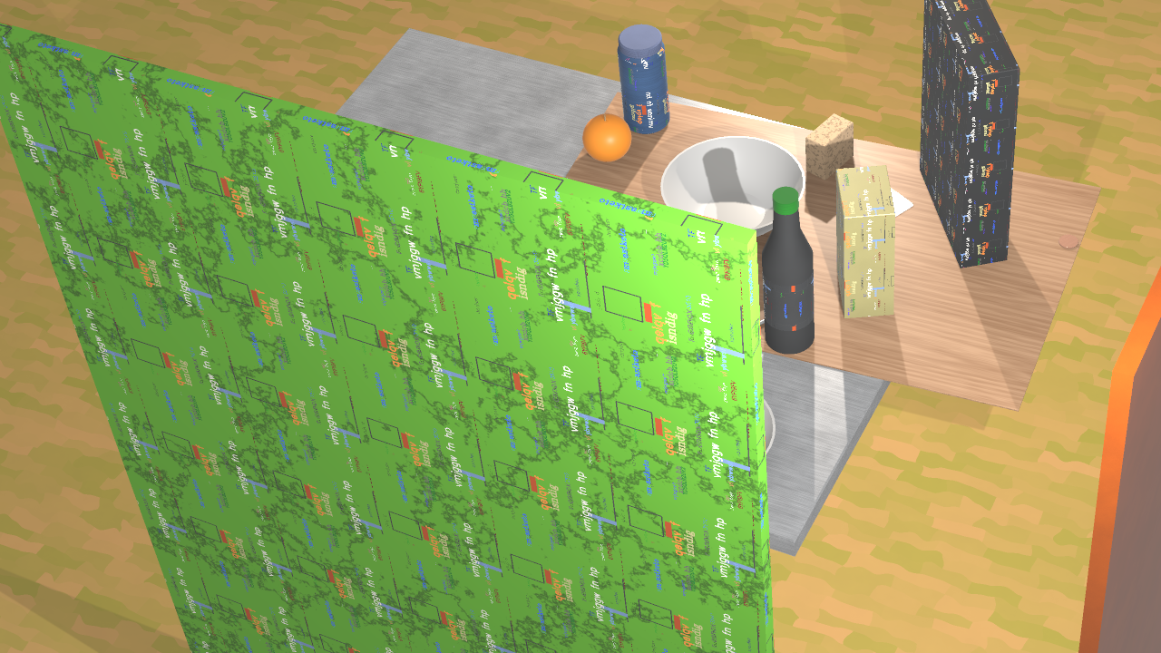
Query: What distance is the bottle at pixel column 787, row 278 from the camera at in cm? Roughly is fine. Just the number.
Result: 256
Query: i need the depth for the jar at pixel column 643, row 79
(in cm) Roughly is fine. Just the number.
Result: 289
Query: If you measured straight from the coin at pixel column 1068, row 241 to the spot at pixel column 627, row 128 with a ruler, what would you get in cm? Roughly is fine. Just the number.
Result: 59
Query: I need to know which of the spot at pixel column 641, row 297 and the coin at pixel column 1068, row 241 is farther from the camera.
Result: coin at pixel column 1068, row 241
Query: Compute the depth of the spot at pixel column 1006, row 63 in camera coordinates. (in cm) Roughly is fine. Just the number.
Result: 252
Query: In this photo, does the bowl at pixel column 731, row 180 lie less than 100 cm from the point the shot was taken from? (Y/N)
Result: N.
